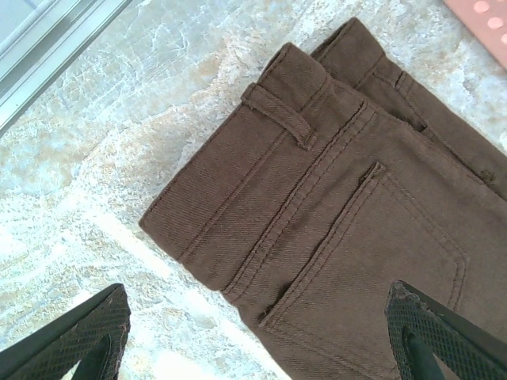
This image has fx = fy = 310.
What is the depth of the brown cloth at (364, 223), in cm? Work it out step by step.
Real size ≈ 21.8 cm
Endpoints: (259, 338), (461, 120)
Size in the image = √((461 − 259)² + (338 − 120)²) = 297 px
Depth = focal length × real size ÷ size in the image = 310 × 21.8 ÷ 297 = 22.8 cm
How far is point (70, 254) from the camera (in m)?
0.204
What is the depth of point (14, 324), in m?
0.202
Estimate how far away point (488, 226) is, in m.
0.244
